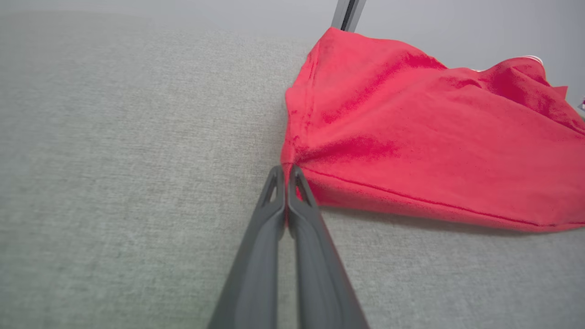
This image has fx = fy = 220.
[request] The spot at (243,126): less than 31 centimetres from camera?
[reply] yep
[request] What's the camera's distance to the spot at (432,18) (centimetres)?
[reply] 61.4 centimetres
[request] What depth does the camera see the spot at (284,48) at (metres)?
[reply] 0.287 metres
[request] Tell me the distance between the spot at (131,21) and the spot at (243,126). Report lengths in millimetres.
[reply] 249 millimetres
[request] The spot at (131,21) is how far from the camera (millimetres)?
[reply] 277 millimetres
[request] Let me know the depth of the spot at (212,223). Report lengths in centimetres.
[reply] 11.7 centimetres
